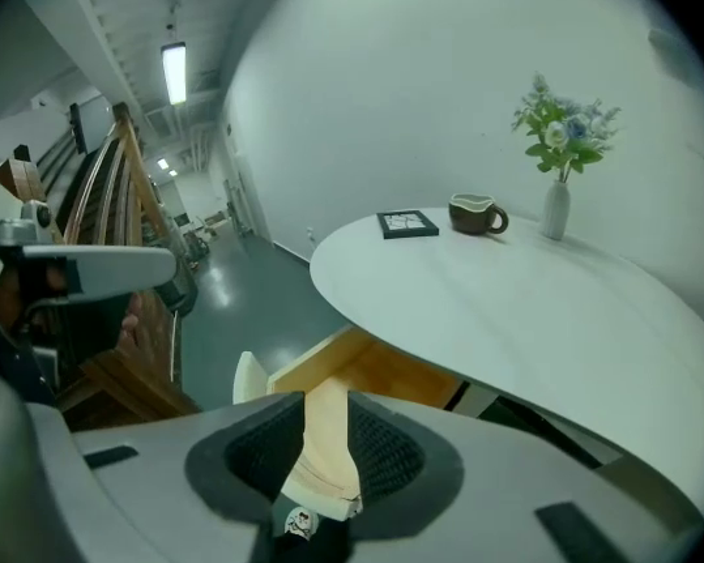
Is point [396, 324] out past 40 cm from the camera?
Answer: no
How far does point [338, 222] lie from the point of view of this shot?
Answer: Point [338, 222] sits 119 cm from the camera.
Find the real distance, not the image one, between point [298, 323] and point [329, 476].
Answer: The direct distance between point [298, 323] and point [329, 476] works out to 112 cm.
How far is point [345, 115] to point [235, 217]?
Answer: The distance of point [345, 115] from point [235, 217] is about 315 cm.
I want to know how far point [298, 323] is from the camera.
Answer: The distance from the camera to point [298, 323] comes out to 130 cm.
